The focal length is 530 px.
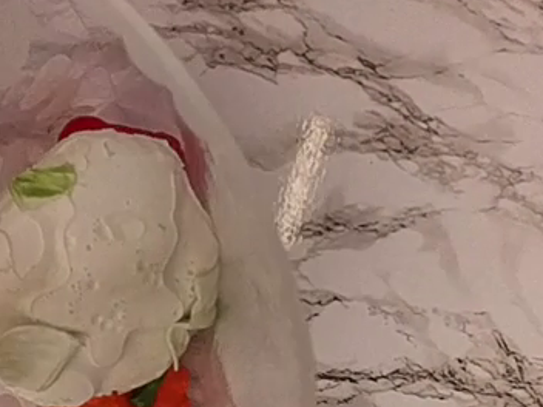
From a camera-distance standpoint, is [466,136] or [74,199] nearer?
[74,199]

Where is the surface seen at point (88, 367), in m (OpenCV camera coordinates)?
(-0.067, 0.060, 0.182)

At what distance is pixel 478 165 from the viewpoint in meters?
0.331

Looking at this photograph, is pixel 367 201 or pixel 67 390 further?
pixel 367 201

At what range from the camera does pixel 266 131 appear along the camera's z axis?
33.6cm

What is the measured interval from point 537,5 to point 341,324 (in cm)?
27.2

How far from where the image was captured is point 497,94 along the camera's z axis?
1.104ft

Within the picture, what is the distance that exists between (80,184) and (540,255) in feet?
0.951

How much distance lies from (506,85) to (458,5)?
2.58 inches

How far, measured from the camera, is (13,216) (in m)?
0.169

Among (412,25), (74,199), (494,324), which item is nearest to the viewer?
(74,199)

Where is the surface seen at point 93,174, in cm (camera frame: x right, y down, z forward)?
(-6.1, -1.0, 17.6)

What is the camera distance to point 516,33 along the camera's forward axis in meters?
0.342

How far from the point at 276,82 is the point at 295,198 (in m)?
0.076

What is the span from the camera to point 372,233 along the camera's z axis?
328mm

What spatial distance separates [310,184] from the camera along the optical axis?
0.332 meters

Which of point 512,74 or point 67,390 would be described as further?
point 512,74

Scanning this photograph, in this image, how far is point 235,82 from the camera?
0.341 m

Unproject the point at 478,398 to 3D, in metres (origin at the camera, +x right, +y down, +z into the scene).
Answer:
(0.137, 0.125, 0.314)

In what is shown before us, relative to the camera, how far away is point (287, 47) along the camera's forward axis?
343mm

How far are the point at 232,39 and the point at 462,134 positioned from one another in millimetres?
164

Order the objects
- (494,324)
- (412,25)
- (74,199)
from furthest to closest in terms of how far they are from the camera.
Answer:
(412,25) > (494,324) > (74,199)

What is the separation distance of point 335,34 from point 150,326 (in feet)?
0.778
